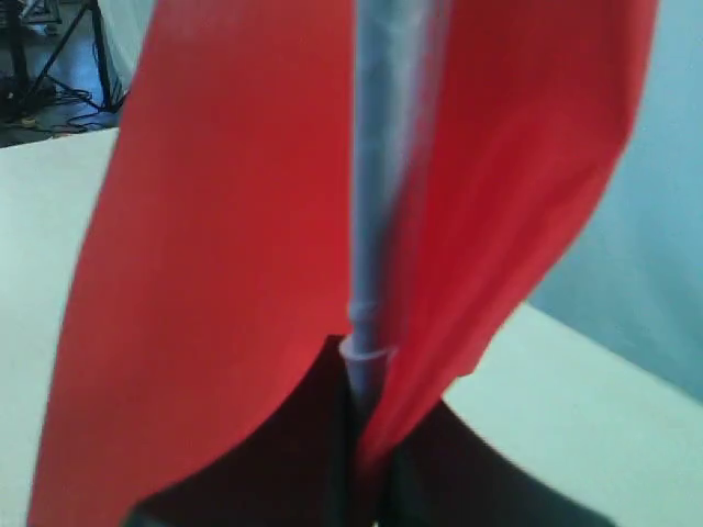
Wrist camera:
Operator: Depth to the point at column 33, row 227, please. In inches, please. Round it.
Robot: 21 inches from the camera.
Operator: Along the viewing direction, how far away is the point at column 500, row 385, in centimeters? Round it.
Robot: 43 centimeters, roughly.
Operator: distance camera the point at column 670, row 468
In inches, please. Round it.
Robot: Looks like 15 inches.
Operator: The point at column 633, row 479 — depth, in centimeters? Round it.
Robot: It's 38 centimeters away.
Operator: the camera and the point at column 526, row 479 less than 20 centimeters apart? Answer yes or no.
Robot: yes
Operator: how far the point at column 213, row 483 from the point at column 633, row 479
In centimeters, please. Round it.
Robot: I'd say 40 centimeters.
